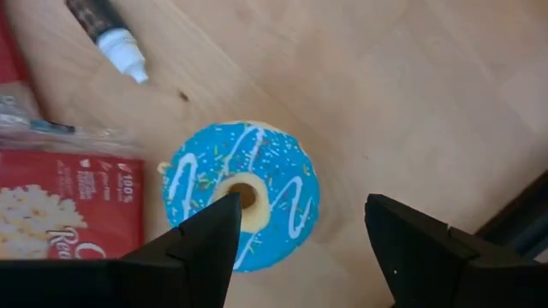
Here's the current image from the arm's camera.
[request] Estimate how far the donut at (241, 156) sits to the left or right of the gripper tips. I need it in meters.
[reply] 0.026 m left
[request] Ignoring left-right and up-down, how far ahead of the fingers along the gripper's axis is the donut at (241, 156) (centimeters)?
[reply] 2.5 cm
